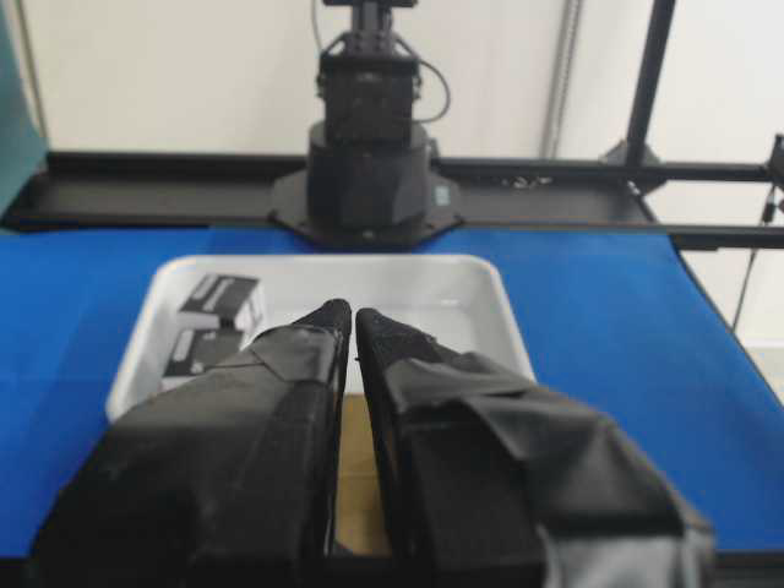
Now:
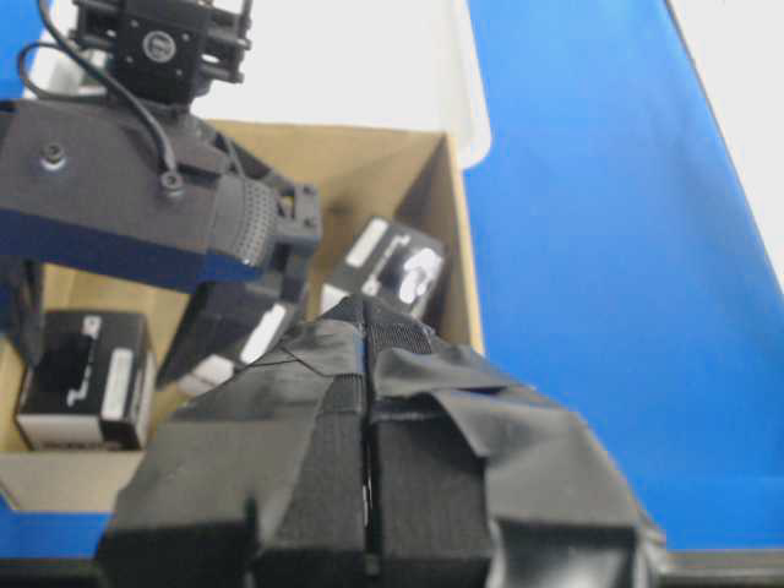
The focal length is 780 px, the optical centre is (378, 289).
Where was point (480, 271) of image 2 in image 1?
hidden
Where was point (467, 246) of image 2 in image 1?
hidden
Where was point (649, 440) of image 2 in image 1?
out of view
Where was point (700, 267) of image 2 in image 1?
[775, 510]
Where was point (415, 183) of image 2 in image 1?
hidden
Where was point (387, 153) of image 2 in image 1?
hidden
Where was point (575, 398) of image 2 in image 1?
out of view
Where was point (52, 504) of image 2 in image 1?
out of view
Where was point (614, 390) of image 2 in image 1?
out of view
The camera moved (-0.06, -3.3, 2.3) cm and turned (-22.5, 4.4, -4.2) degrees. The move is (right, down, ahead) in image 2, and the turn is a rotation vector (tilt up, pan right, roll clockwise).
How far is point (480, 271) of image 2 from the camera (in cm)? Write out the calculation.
In image 1: hidden, so can't triangulate
Depth by eye ≈ 50.3 cm
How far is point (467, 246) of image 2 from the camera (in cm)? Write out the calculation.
In image 1: hidden, so can't triangulate
Depth by eye ≈ 40.7 cm
